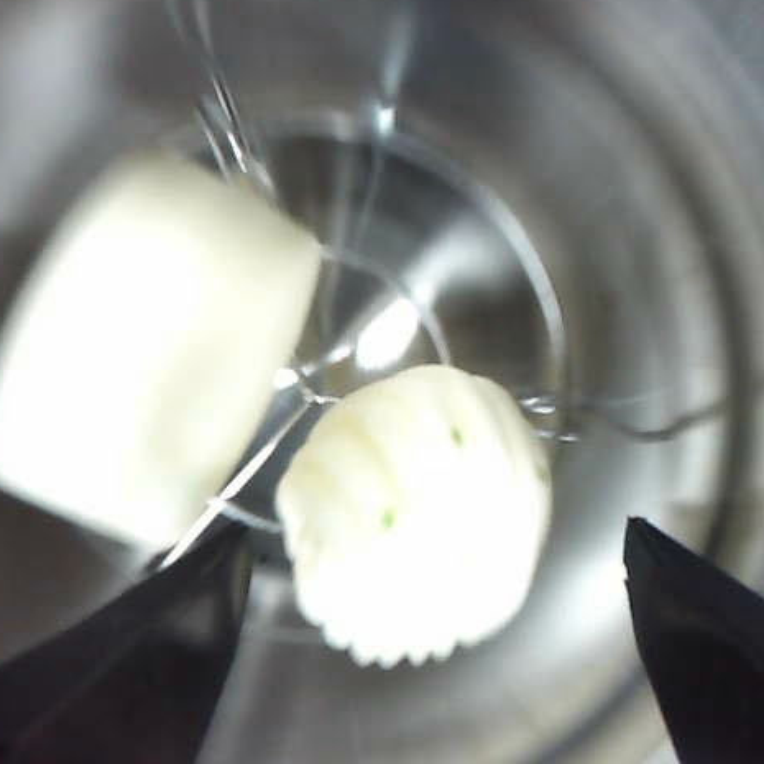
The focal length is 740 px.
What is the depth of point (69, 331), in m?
0.11
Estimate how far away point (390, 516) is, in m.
0.13
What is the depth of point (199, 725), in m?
0.10
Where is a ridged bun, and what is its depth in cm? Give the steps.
Position in the image: (414, 510)
Endpoints: (388, 378), (448, 654)
Size in pixels = sqrt((448 - 388)^2 + (654 - 378)^2) = 282 px
Physical size ≈ 5.1 cm
Depth = focal length * physical size / size in pixels = 740 * 5.1 / 282 = 13.4 cm
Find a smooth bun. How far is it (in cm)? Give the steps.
Position in the image: (145, 344)
Endpoints: (62, 514), (225, 182)
Size in pixels = sqrt((225 - 62)^2 + (514 - 182)^2) = 370 px
Physical size ≈ 6.0 cm
Depth = focal length * physical size / size in pixels = 740 * 6.0 / 370 = 12.0 cm
